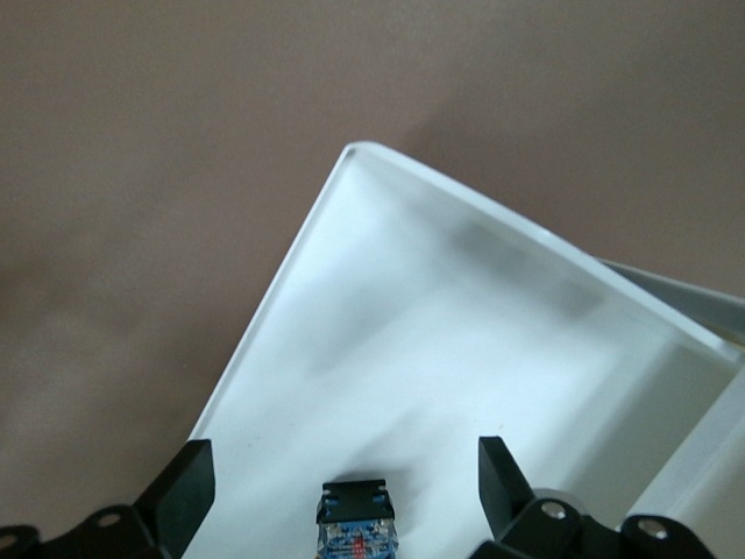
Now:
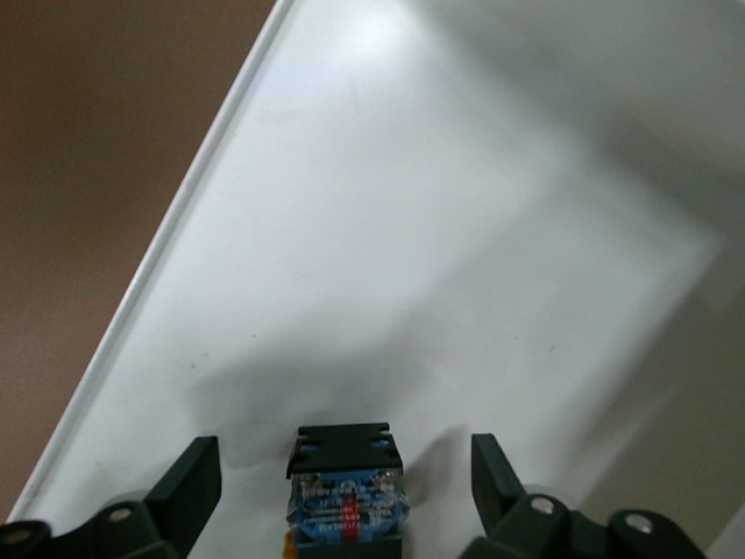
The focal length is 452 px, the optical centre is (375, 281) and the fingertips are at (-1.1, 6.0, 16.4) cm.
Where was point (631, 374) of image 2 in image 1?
[558, 443]
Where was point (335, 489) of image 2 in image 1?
[349, 532]
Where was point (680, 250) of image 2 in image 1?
[590, 360]
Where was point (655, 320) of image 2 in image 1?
[573, 407]
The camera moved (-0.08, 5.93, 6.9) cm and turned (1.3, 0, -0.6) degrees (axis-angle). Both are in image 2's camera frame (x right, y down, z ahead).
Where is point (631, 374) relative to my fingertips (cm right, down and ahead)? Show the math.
Match in image 1: (558, 443)
Lens distortion: small
Corrected for the turn = (558, 443) rotated by (-1.3, 0, 0.6) degrees = (558, 457)
Disparity in y = 457 − 374 = 83 px
Pixels from centre = 457 − 281 = 176 px
Depth = (focal length × move down − pixels from centre × move ahead) ÷ disparity = (452 × 5.93 − 176 × 6.9) ÷ 83 = (2680.36 − 1214.4) ÷ 83 = 1465.96 ÷ 83 = 17.7 cm
Right of the camera = (x − centre x) × depth ÷ focal length = (631 − 375) × 17.7 ÷ 452 = 10.0 cm
Down from the camera = (y − centre y) × depth ÷ focal length = (374 − 281) × 17.7 ÷ 452 = 3.6 cm
From the fingertips = (right, down, depth) − fingertips = (10.0, 3.6, 17.7) − (-1.1, 6.0, 16.4) = (11.1, -2.4, 1.3) cm
Would closing now pinch that exact spot? no
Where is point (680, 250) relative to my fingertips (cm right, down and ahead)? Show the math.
Match in image 1: (590, 360)
Lens distortion: small
Corrected for the turn = (590, 360) rotated by (-1.3, 0, 0.6) degrees = (590, 373)
Disparity in y = 373 − 250 = 123 px
Pixels from centre = 373 − 281 = 92 px
Depth = (focal length × move down − pixels from centre × move ahead) ÷ disparity = (452 × 5.93 − 92 × 6.9) ÷ 123 = (2680.36 − 634.8) ÷ 123 = 2045.56 ÷ 123 = 16.6 cm
Right of the camera = (x − centre x) × depth ÷ focal length = (680 − 375) × 16.6 ÷ 452 = 11.2 cm
Down from the camera = (y − centre y) × depth ÷ focal length = (250 − 281) × 16.6 ÷ 452 = -1.1 cm
From the fingertips = (right, down, depth) − fingertips = (11.2, -1.1, 16.6) − (-1.1, 6.0, 16.4) = (12.3, -7.1, 0.2) cm
Would closing now pinch that exact spot? no
